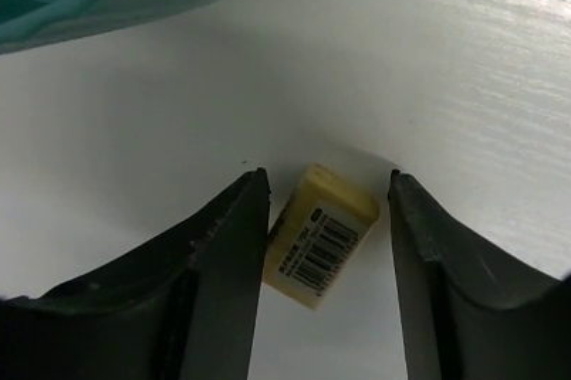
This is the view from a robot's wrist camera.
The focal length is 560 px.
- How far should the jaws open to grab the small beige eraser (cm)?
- It measures about 2.1 centimeters.
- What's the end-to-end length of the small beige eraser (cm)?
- Somewhere around 3.4 centimeters.
